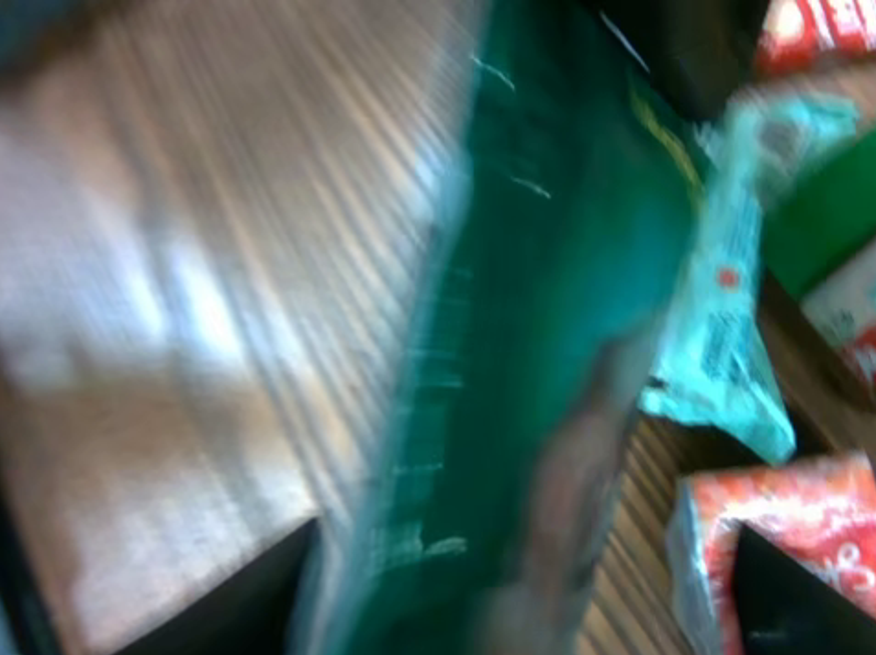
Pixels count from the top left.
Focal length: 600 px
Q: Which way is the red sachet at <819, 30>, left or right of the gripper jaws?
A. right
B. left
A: A
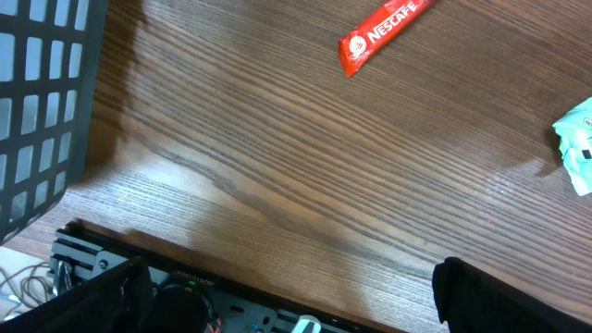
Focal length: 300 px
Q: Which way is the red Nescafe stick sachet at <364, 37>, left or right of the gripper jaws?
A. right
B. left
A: A
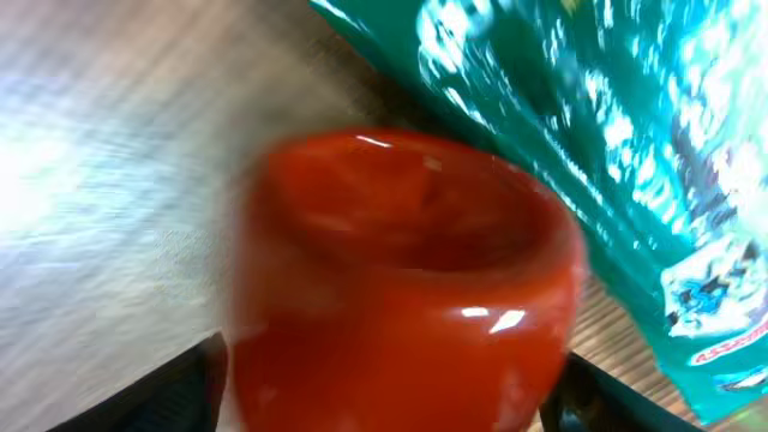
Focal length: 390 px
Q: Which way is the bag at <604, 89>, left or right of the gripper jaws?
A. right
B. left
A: A
